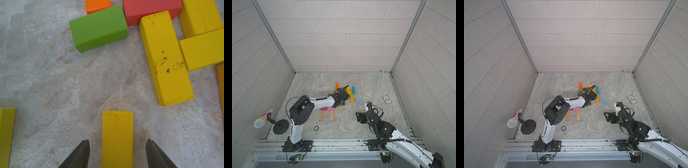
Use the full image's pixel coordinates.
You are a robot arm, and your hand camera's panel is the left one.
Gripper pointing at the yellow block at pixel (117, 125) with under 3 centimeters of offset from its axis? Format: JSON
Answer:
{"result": true}
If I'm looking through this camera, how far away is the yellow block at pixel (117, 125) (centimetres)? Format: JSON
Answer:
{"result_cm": 9.0}
